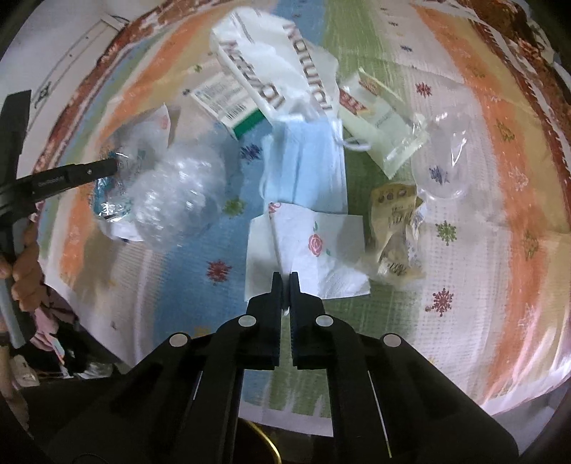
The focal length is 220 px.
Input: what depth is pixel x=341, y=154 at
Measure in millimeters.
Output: Somewhere near 178 millimeters.
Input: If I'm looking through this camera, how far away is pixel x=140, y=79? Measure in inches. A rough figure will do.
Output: Roughly 13 inches.
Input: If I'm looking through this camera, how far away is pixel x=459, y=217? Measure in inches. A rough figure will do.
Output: Roughly 6 inches from the viewpoint.
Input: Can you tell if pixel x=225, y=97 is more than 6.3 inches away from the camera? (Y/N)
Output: Y
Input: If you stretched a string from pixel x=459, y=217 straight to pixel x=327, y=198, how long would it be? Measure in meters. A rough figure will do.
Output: That's roughly 0.13 meters.
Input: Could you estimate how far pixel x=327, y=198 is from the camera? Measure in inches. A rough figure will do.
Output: 7 inches or so.
